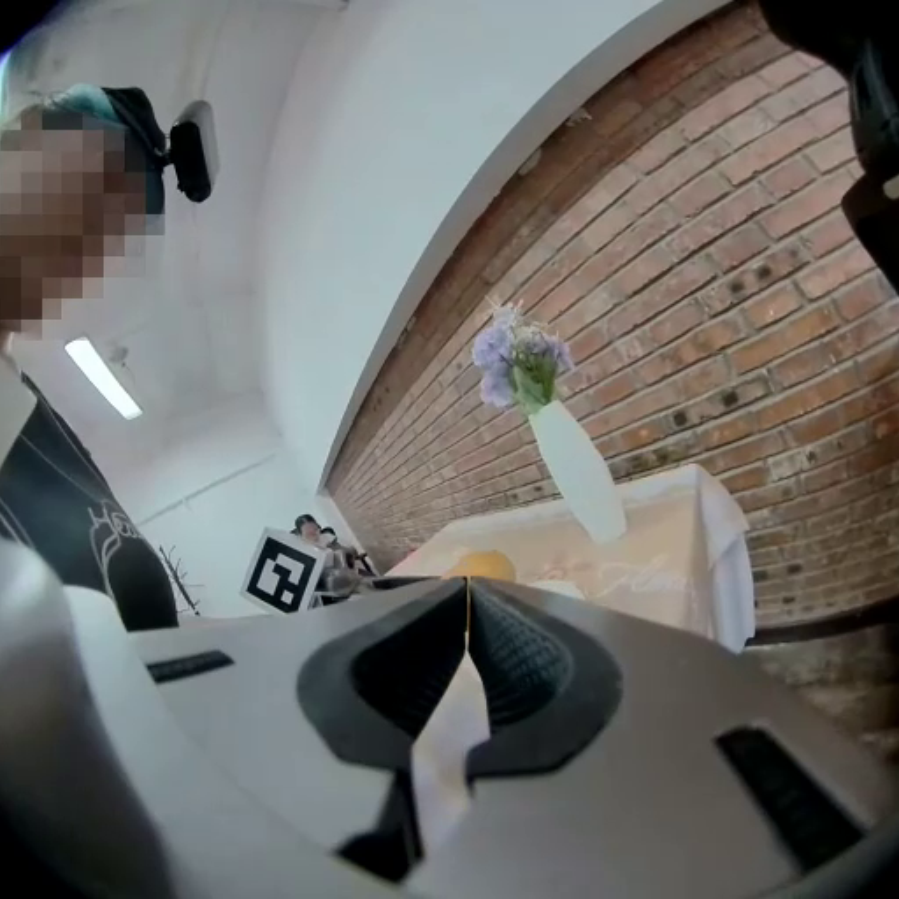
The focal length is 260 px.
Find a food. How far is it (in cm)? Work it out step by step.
Location: (489, 562)
Opposite edges: (456, 562), (514, 567)
Apparent size = √((514 − 456)² + (567 − 562)²) = 58 px
True size ≈ 5.8 cm
Depth = focal length × true size / apparent size = 260 × 5.8 / 58 = 26.0 cm
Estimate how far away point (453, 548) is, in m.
0.691
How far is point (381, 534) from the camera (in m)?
2.270
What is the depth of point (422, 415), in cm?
108.8
